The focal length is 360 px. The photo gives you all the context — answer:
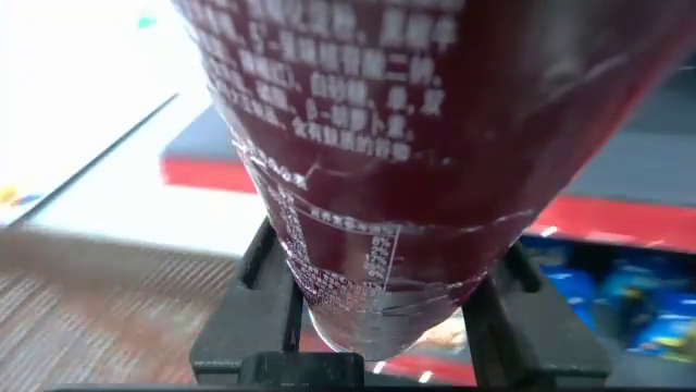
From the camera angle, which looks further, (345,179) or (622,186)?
(622,186)

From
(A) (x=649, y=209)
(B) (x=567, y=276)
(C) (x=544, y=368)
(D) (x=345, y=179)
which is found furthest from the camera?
(B) (x=567, y=276)

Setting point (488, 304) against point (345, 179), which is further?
point (488, 304)

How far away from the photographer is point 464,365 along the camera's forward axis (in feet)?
2.061

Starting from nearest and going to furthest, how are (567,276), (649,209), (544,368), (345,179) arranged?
(345,179) < (544,368) < (649,209) < (567,276)

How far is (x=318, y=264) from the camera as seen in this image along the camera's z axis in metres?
0.065

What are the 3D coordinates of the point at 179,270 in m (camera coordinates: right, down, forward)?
(-0.197, 0.083, 0.416)

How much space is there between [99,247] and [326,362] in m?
0.465

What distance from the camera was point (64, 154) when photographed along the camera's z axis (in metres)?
1.551

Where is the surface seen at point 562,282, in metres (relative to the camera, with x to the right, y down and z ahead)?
(0.363, 0.140, 0.603)

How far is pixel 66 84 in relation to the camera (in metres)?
1.557

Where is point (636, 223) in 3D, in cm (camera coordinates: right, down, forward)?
(30.1, 2.5, 37.1)

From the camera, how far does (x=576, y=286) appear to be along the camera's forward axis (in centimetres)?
60.5

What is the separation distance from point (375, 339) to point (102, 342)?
447 mm

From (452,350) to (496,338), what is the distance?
612 mm

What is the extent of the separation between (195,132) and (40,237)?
9.02 inches

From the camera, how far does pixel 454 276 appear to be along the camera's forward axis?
0.214 feet

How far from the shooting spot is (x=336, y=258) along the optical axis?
0.061 meters

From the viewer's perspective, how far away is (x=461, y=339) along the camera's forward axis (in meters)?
0.609

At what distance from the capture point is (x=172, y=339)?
0.408m

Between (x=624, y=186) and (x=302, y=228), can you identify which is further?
(x=624, y=186)

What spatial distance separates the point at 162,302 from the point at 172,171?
0.163 metres

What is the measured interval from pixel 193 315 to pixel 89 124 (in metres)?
1.663
